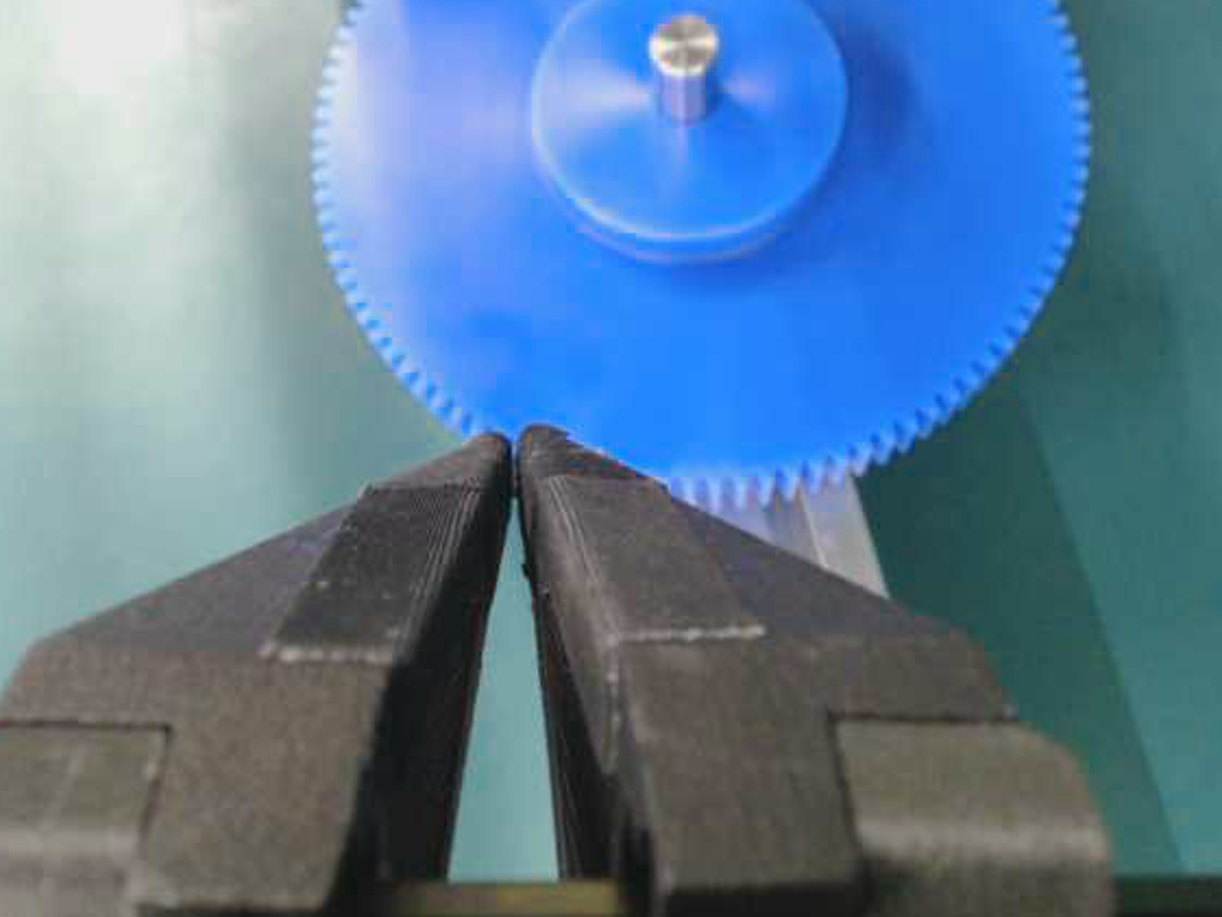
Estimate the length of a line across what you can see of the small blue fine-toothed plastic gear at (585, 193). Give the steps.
Actual size ~ 14.5 cm
Edge pixels: (316, 193), (1083, 193)
Size in pixels = 1083 - 316 = 767 px
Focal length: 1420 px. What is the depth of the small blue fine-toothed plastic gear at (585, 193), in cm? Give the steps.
Distance = focal length * actual size / size in pixels = 1420 * 14.5 / 767 = 26.8 cm
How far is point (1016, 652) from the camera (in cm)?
28.8
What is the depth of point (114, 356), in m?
0.33
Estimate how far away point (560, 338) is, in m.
0.27
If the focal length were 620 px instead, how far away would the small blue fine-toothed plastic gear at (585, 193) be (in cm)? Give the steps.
Distance = focal length * actual size / size in pixels = 620 * 14.5 / 767 = 11.7 cm
